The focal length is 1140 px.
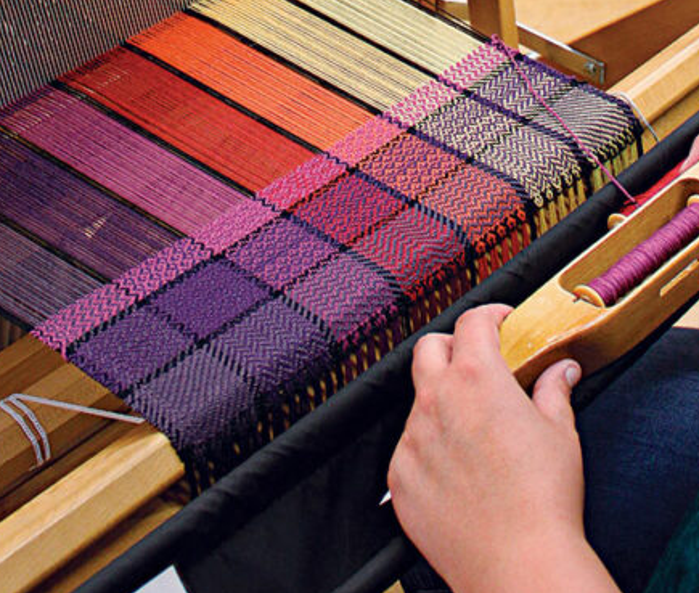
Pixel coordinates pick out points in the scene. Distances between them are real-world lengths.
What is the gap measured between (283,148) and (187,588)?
448 millimetres

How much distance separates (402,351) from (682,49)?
0.53 m

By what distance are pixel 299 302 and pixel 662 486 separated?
13.4 inches

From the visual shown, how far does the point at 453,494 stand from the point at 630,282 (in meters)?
0.23

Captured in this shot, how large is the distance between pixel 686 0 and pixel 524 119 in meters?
0.58

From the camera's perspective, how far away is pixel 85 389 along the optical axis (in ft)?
3.72

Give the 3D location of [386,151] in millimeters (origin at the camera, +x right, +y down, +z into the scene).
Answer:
(34, -132, 1043)

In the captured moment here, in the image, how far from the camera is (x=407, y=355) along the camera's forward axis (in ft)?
2.71

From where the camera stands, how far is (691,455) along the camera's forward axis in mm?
963

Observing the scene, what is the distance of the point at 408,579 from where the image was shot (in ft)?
3.20

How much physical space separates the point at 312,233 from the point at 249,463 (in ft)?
0.85

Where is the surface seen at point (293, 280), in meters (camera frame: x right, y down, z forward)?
(-0.05, -0.01, 0.92)

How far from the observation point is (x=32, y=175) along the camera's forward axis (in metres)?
1.02

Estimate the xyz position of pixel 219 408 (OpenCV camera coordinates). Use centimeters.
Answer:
(-9, 8, 82)

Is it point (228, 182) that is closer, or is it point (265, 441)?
point (265, 441)

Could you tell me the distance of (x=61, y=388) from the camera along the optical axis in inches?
45.4

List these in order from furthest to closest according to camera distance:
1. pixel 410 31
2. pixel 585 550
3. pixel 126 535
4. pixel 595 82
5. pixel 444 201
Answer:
pixel 595 82 > pixel 410 31 > pixel 444 201 > pixel 126 535 > pixel 585 550

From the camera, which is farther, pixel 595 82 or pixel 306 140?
pixel 595 82

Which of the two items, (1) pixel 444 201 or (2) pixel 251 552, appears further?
(1) pixel 444 201

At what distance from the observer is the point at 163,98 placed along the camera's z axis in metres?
1.09

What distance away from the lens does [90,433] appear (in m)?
1.29

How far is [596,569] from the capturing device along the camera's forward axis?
0.65 metres

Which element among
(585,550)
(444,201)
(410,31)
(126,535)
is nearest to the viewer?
(585,550)
